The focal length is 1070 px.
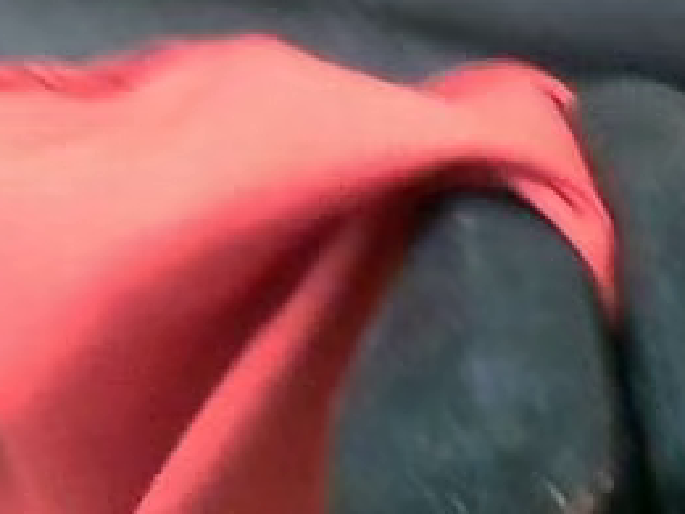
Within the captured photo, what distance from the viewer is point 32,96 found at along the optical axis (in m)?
0.140

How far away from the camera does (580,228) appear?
68mm

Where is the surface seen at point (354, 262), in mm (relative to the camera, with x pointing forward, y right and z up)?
(72, 1, 0)

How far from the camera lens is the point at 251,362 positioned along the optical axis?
73mm

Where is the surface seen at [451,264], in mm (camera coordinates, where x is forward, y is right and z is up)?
(63, 6, 0)

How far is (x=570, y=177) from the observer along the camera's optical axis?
0.231 feet

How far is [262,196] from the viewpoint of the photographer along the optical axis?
7.3 centimetres

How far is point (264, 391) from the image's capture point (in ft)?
0.237

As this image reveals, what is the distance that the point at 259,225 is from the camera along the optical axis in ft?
0.240

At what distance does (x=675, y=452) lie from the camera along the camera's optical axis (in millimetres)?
56

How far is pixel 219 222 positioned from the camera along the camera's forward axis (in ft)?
0.241
